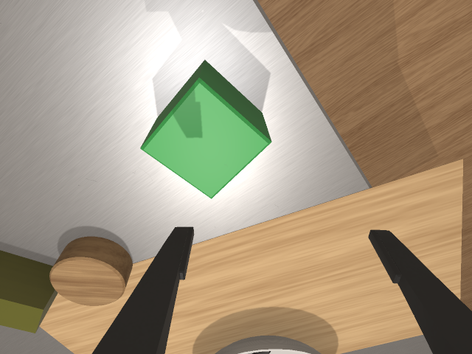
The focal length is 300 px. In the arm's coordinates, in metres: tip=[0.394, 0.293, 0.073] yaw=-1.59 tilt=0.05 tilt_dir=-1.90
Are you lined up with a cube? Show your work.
Cube: pixel (207, 132)
Spot straight below the gripper: (258, 138)
Gap right in the image: about -0.029 m
Gap up in the image: about 0.023 m
Image right, in the arm's axes = (cos(yaw), sin(yaw)) = (cos(-1.59), sin(-1.59)) = (-0.019, -1.000)
Image up, in the arm's axes = (-sin(yaw), cos(yaw)) = (1.000, -0.019)
Move = gap right * image right + gap up * image up = -0.029 * (-0.019, -1.000) + 0.023 * (1.000, -0.019) = (0.024, 0.029) m
Goal = tip + move = (0.394, 0.293) + (0.024, 0.029) = (0.418, 0.322) m
Distance to move = sqrt(0.024^2 + 0.029^2) = 0.038 m
Lined up (within 0.02 m)? 0.038 >= 0.02, so no
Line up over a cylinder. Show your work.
Cylinder: pixel (91, 271)
Spot straight below the gripper: (258, 138)
Gap right in the image: about -0.119 m
Gap up in the image: about -0.093 m
Image right, in the arm's axes = (cos(yaw), sin(yaw)) = (cos(-1.59), sin(-1.59)) = (-0.019, -1.000)
Image up, in the arm's axes = (-sin(yaw), cos(yaw)) = (1.000, -0.019)
Move = gap right * image right + gap up * image up = -0.119 * (-0.019, -1.000) + (-0.093) * (1.000, -0.019) = (-0.091, 0.121) m
Goal = tip + move = (0.394, 0.293) + (-0.091, 0.121) = (0.303, 0.414) m
Distance to move = sqrt((-0.091)^2 + 0.121^2) = 0.151 m
Already lined up (within 0.02 m)? 0.151 >= 0.02, so no
